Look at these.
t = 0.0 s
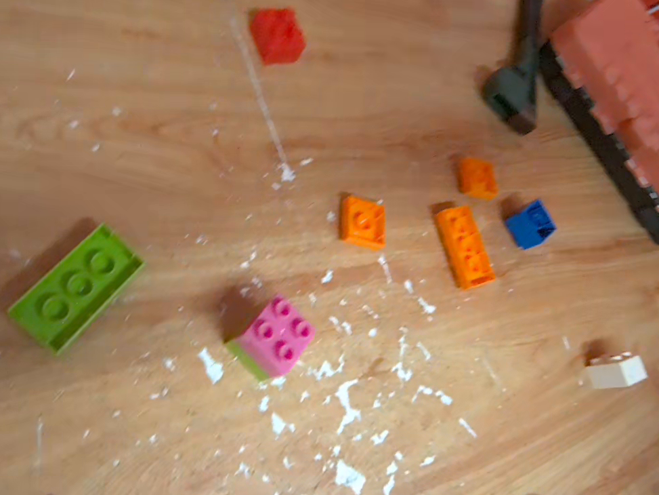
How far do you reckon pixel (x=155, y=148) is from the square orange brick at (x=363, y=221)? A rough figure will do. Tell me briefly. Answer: Just about 15 cm.
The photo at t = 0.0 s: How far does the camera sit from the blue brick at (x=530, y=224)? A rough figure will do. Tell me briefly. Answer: Estimated at 43 cm.
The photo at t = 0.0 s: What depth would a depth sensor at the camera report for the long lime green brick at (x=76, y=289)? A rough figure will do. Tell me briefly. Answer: It's roughly 23 cm from the lens.
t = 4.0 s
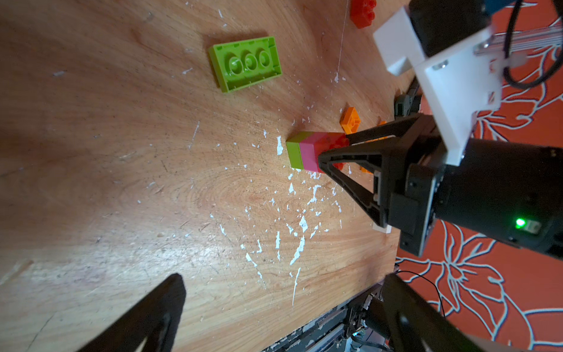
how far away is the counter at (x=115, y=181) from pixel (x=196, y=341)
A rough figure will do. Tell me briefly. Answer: 15 cm
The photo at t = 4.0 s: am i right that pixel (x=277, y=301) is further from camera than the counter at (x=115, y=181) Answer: Yep.
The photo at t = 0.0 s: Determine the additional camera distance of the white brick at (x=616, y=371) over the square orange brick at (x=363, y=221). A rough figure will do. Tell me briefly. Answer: The white brick at (x=616, y=371) is farther by 8 cm.
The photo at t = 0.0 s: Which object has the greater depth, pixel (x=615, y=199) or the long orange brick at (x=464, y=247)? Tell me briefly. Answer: Farther: pixel (x=615, y=199)
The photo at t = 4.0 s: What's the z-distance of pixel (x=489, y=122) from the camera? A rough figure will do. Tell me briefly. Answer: The camera is 64 cm from pixel (x=489, y=122).
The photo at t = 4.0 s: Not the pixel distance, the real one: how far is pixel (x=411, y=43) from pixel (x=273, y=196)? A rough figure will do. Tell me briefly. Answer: ~17 cm
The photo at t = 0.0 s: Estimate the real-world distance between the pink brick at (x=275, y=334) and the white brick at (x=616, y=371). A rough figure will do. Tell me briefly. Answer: ~33 cm
